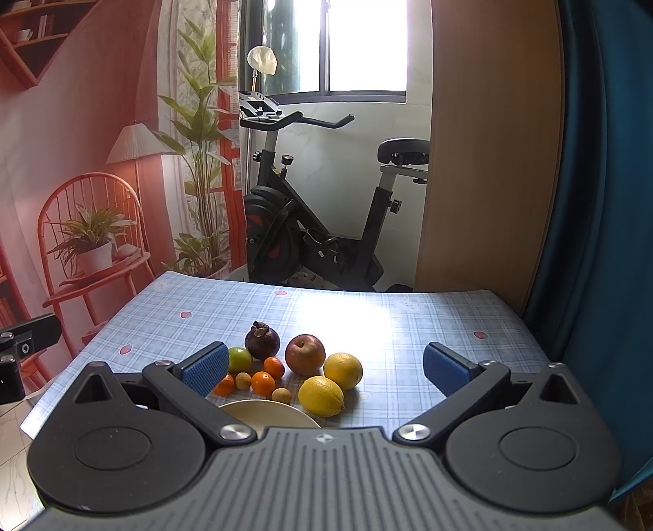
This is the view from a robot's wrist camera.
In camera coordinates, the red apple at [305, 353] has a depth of 45.9 centimeters.
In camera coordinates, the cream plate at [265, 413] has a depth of 39.0 centimeters.
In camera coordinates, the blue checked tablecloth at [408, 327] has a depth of 59.4 centimeters.
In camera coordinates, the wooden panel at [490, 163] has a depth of 60.6 centimeters.
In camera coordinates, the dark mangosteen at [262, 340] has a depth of 49.2 centimeters.
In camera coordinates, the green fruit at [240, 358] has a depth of 46.3 centimeters.
